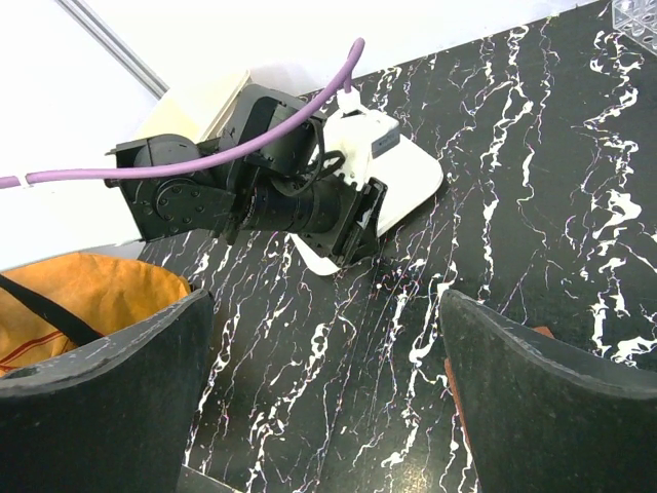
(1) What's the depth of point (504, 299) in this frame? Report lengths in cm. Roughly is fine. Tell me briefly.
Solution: 40cm, roughly.
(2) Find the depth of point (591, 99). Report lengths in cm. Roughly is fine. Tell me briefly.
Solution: Close to 47cm.
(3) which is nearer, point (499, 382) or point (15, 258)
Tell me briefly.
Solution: It's point (499, 382).
